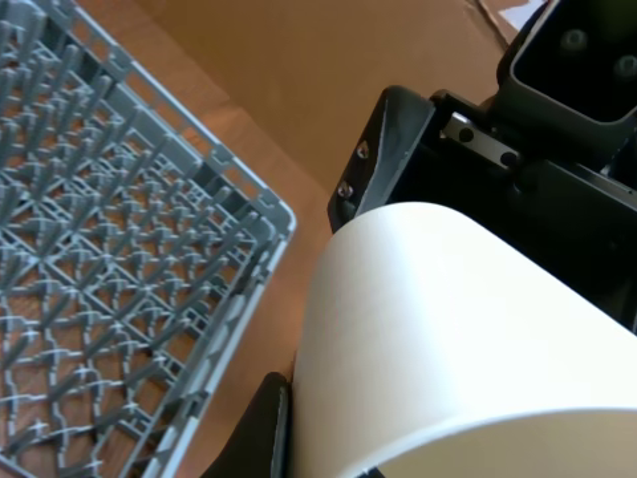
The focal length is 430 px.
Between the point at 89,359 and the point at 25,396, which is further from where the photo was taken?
the point at 89,359

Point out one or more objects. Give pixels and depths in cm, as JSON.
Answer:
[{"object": "rack", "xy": [27, 239], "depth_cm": 45.5}]

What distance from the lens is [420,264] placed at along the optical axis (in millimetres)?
88

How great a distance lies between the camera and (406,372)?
61 mm

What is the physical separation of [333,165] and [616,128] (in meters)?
0.791

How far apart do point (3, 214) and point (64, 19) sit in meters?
0.304

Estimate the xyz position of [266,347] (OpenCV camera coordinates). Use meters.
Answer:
(-0.078, 0.159, 0.631)

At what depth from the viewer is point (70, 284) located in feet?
1.516

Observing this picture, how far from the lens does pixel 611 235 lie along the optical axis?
17.0cm

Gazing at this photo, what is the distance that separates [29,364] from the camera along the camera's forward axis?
399 millimetres

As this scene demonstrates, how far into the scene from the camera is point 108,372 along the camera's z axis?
0.448 meters

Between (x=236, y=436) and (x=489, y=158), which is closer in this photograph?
(x=236, y=436)

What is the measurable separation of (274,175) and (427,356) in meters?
0.811

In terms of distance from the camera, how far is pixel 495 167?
0.182 m

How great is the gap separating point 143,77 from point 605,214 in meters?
0.588

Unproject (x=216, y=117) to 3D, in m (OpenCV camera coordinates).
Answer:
(-0.195, -0.232, 0.814)

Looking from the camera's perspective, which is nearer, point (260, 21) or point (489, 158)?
point (489, 158)

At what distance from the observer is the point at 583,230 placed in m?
0.173
